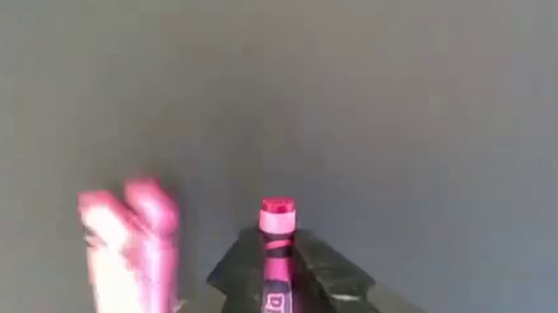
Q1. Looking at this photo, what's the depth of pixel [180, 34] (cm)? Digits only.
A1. 12.3

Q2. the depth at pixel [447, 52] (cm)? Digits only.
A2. 13.0

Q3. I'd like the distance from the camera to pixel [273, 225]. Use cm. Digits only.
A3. 9.9

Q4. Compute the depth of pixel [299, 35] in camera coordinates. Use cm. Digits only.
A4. 12.6

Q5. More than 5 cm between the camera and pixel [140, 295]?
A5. Yes.

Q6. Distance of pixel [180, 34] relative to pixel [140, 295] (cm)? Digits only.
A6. 7.6

